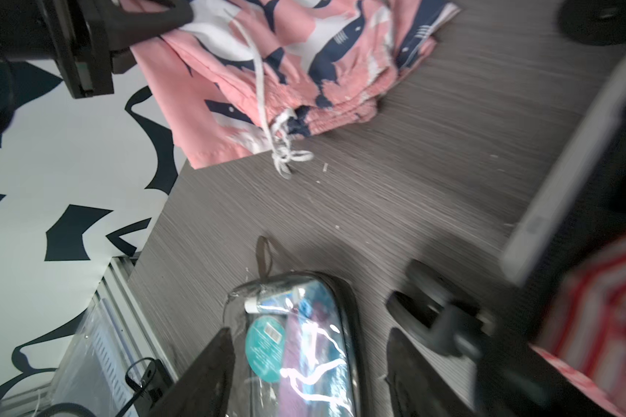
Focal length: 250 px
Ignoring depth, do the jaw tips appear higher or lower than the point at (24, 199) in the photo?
lower
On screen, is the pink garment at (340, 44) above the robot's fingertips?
yes
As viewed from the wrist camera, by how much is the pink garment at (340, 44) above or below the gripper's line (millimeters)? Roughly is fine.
up: 104
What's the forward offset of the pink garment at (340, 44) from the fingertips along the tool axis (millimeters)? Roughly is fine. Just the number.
238
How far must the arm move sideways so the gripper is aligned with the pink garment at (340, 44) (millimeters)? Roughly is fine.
right: 31
